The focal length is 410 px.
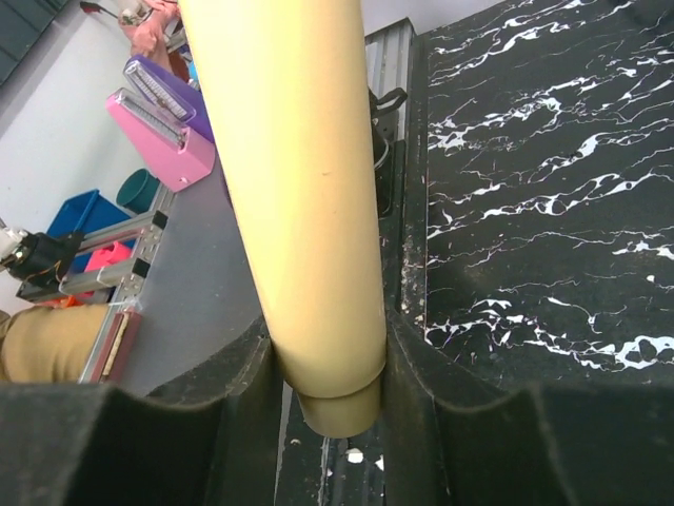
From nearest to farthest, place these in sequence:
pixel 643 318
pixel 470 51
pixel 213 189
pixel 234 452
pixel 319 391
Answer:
pixel 234 452 < pixel 319 391 < pixel 643 318 < pixel 470 51 < pixel 213 189

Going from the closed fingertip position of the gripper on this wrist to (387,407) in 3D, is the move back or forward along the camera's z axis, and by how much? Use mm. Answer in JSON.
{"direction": "back", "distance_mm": 28}

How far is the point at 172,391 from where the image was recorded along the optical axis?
71 mm

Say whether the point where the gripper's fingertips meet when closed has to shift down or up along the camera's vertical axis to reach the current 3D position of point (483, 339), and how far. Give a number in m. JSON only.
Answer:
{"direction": "down", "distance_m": 0.058}

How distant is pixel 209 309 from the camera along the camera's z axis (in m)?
0.617

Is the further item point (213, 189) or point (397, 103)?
point (213, 189)

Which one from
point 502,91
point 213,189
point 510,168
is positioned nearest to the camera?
point 510,168

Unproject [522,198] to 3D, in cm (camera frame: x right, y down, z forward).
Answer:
(19.7, -6.2, 43.7)

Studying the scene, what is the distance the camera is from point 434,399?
6.5 centimetres

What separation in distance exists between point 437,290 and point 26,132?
2.350 metres

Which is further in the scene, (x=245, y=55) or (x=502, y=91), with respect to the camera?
(x=502, y=91)

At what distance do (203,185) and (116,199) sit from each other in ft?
5.300

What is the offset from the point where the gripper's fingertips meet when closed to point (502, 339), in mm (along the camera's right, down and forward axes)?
(153, 56, 228)

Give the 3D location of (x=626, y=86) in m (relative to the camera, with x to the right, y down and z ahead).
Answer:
(0.309, -0.182, 0.437)

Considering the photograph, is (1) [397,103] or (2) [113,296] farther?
(2) [113,296]

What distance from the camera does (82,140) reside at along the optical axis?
2219mm

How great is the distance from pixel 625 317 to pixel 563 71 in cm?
31.5

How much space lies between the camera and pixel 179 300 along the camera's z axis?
2.184ft

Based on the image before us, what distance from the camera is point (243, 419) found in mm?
73

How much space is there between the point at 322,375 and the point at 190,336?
55.4 cm

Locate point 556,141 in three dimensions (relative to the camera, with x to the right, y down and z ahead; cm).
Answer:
(24.0, -12.6, 44.8)

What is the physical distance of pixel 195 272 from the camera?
68.1cm

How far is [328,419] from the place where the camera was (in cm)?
11.6

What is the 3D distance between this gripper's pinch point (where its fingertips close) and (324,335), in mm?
50

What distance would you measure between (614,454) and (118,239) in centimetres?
95.4

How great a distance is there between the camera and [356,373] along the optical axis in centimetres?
10.7

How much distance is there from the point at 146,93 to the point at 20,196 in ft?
5.376
